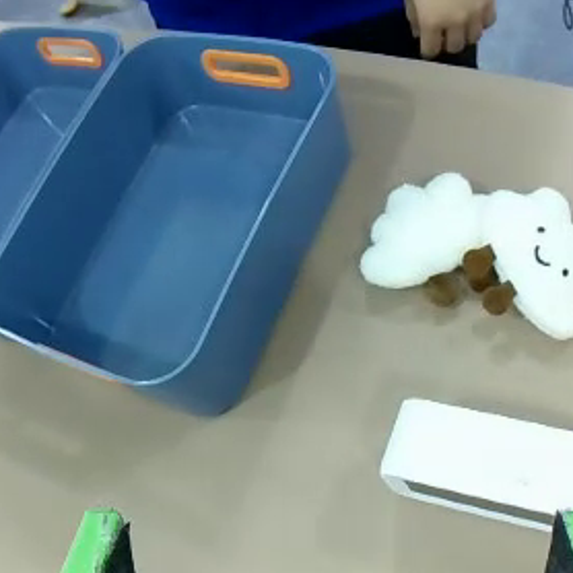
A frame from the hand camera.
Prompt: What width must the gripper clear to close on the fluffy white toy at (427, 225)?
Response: The fluffy white toy at (427, 225): about 80 mm.

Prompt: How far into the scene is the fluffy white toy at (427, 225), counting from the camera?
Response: Its depth is about 507 mm.

